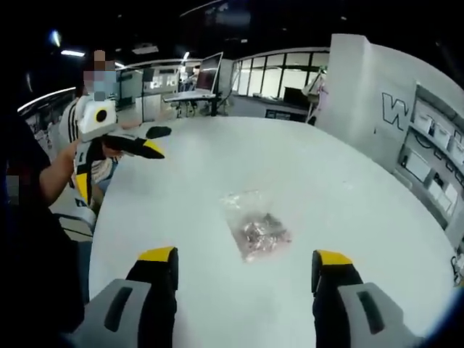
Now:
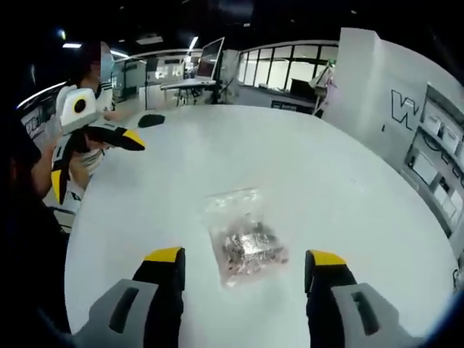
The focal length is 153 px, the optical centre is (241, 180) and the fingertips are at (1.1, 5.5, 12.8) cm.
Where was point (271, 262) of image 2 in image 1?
[279, 241]
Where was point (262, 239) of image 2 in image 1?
[272, 224]
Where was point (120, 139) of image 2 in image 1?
[140, 148]
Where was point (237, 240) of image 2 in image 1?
[253, 225]
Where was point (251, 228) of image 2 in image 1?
[262, 217]
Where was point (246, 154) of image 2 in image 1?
[248, 162]
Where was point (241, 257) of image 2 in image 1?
[257, 238]
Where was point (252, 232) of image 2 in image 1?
[263, 220]
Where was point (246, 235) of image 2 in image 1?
[258, 222]
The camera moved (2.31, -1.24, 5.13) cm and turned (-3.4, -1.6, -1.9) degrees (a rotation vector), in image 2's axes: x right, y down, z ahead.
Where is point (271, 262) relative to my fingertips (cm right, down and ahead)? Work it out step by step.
Same point in image 1: (279, 241)
Lens distortion: too large to triangulate
Depth ≈ 13.7 cm
Right of the camera ≈ 3.1 cm
Down from the camera ≈ 8.3 cm
From the fingertips = (right, down, depth) − fingertips = (3.1, 8.3, 13.7) − (1.1, 5.5, 12.8) = (2.0, 2.8, 0.9) cm
Would the fingertips close on that exact spot? no
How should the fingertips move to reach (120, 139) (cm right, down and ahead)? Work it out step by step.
Same point in image 1: (140, 148)
Lens distortion: too large to triangulate
Depth ≈ 19.6 cm
Right of the camera ≈ -20.8 cm
Down from the camera ≈ -7.1 cm
From the fingertips = (right, down, depth) − fingertips = (-20.8, -7.1, 19.6) − (1.1, 5.5, 12.8) = (-21.9, -12.6, 6.8) cm
Would the fingertips close on that exact spot? no
